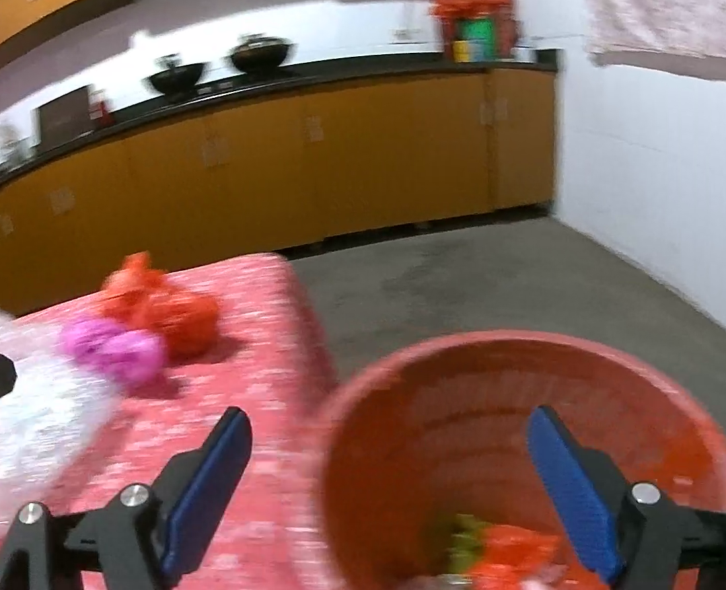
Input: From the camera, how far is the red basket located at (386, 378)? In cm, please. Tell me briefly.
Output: Estimated at 28.5 cm.
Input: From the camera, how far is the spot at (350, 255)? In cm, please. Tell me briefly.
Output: Estimated at 172.9 cm.
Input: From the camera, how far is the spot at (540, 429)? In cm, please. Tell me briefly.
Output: Estimated at 10.1 cm.
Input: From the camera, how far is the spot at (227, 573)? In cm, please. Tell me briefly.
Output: Estimated at 16.3 cm.
